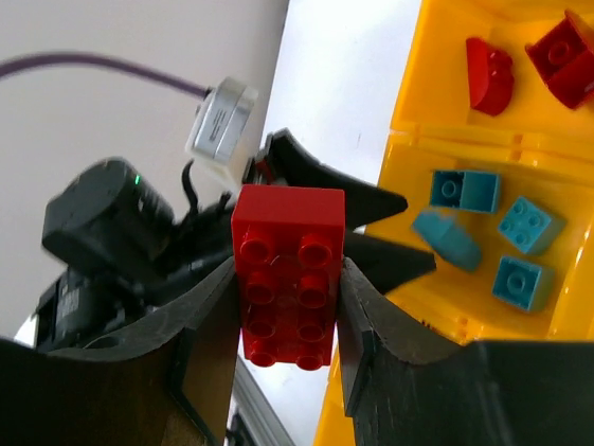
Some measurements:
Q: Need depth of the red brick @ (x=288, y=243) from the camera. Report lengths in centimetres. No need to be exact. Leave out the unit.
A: 12
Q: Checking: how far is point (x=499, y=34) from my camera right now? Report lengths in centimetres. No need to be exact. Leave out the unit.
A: 34
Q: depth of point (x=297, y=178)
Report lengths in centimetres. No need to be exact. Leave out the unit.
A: 33
